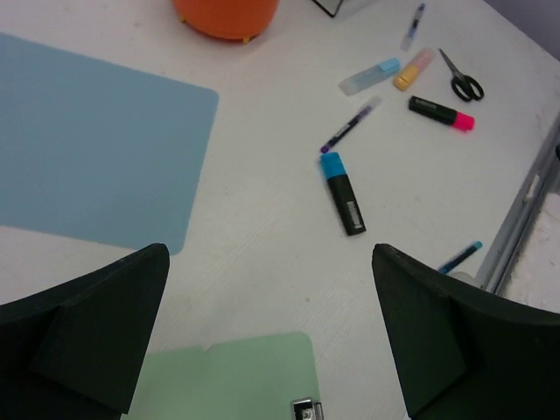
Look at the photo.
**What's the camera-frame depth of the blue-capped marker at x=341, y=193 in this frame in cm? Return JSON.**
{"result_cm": 40.2}

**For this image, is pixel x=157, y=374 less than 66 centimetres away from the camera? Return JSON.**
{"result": true}

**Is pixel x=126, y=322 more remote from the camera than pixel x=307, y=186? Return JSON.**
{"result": false}

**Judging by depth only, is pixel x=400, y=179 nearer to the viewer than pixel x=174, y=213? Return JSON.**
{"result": false}

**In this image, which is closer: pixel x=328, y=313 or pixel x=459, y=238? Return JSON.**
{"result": "pixel x=328, y=313"}

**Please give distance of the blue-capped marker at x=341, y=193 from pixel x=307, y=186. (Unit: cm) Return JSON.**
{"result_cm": 4.1}

